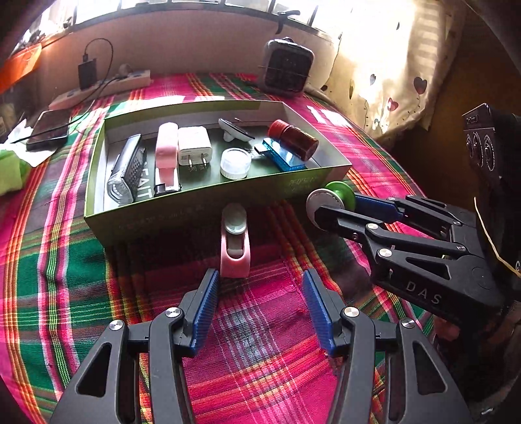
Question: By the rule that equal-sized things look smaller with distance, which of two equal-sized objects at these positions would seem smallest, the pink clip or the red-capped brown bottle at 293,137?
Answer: the red-capped brown bottle

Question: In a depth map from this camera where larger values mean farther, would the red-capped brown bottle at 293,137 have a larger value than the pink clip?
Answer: yes

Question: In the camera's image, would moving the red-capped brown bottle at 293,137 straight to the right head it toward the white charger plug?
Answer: no

